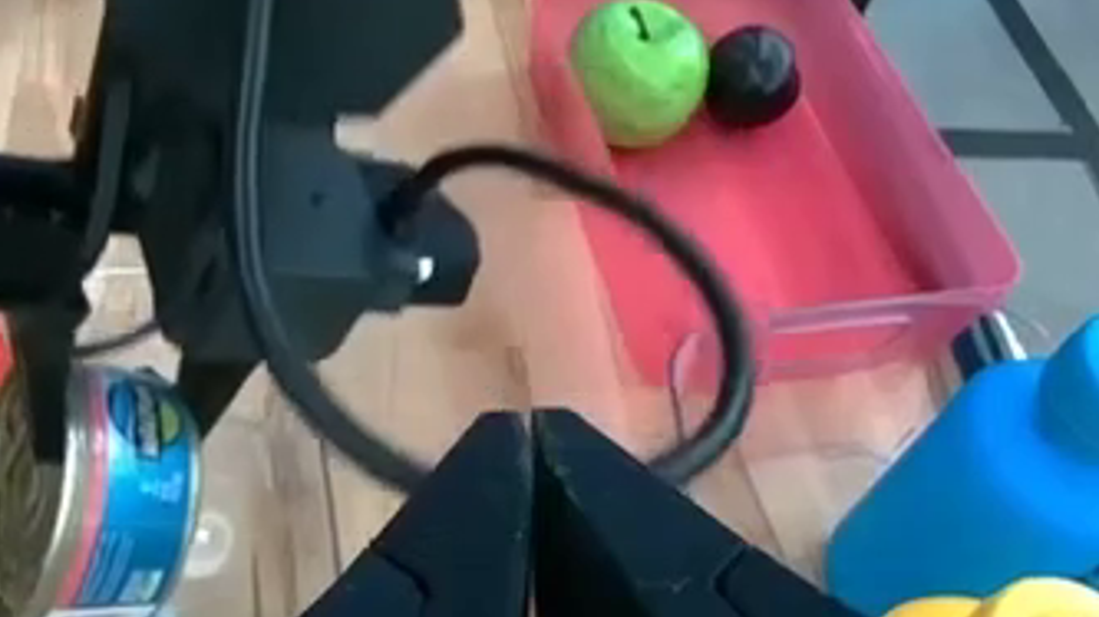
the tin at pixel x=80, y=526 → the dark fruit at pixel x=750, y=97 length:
45.2 centimeters
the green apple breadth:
7.1 centimeters
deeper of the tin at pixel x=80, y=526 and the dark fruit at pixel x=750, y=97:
The dark fruit
